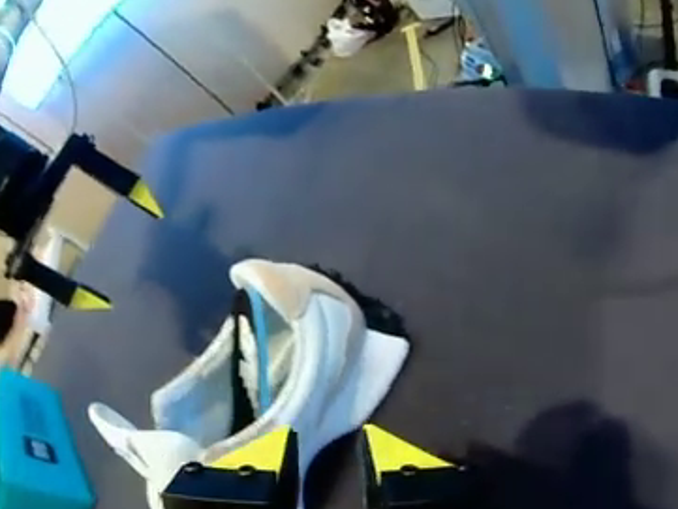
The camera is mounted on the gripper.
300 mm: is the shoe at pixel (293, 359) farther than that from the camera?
no
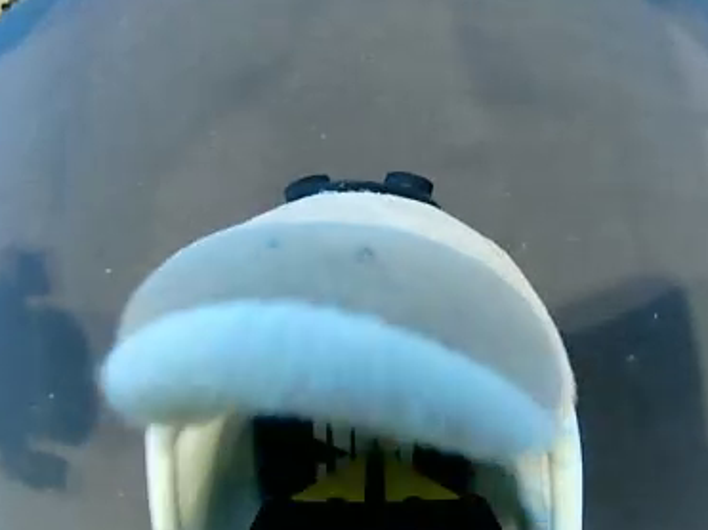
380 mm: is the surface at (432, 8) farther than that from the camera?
no
